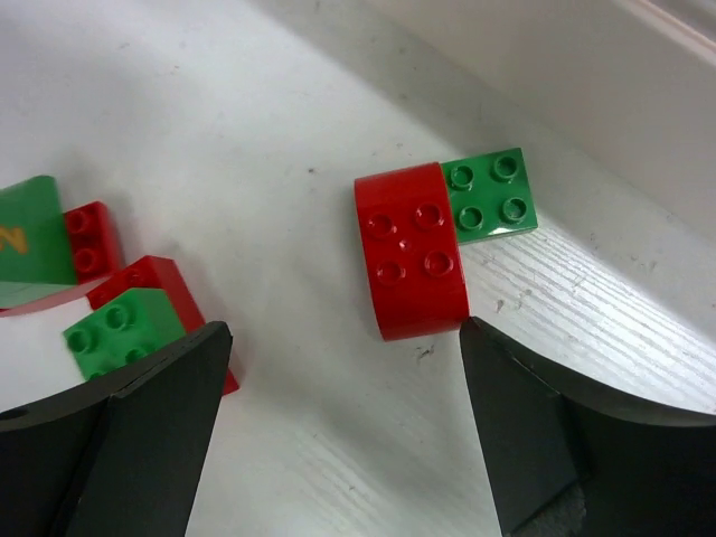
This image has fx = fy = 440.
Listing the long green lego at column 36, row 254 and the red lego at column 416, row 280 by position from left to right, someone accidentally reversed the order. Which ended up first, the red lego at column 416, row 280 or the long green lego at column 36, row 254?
the red lego
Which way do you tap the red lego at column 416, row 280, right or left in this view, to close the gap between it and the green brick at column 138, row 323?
left
